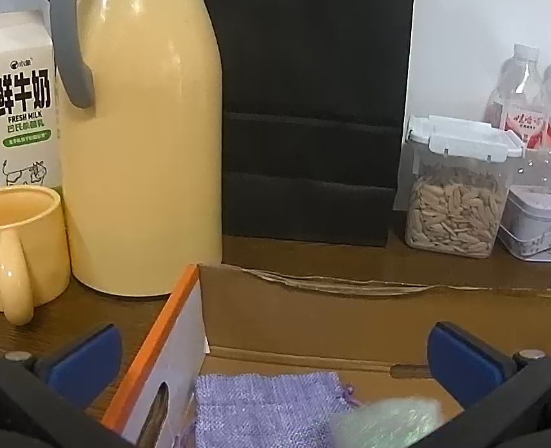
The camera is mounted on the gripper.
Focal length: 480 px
The distance from the camera to the spot at (499, 195) comes out to 44.5 cm.
From the viewpoint of this photo, the spot at (483, 386) is 10.4 cm away.
Of the spot at (474, 19) and the spot at (383, 82), the lower depth value goes to the spot at (383, 82).
The direct distance between the spot at (474, 19) and the spot at (383, 82) works out to 18.7 cm.
Seen from the camera, the spot at (448, 155) lies at a depth of 44.0 cm.
Relative to the camera, the spot at (326, 424) sits at a depth of 25.3 cm.
Straight-line distance, the spot at (138, 382) to the spot at (499, 195): 39.0 cm.
Seen from the camera, the spot at (138, 382) lies at a depth of 19.4 cm.
